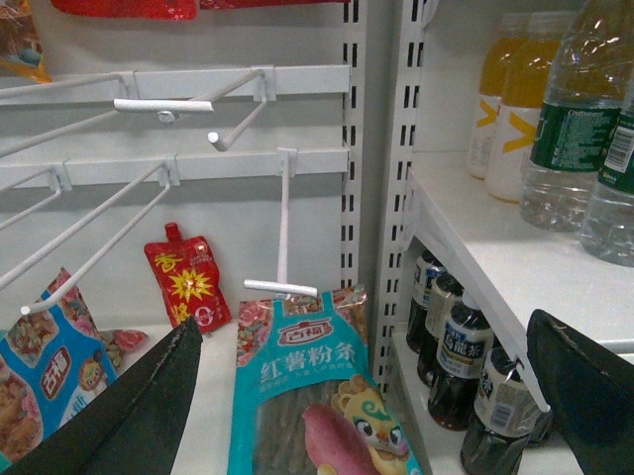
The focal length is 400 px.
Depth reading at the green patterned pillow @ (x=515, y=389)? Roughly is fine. This image doesn't seem to have a green patterned pillow in it.
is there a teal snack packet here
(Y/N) Y
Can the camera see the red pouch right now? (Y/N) Y
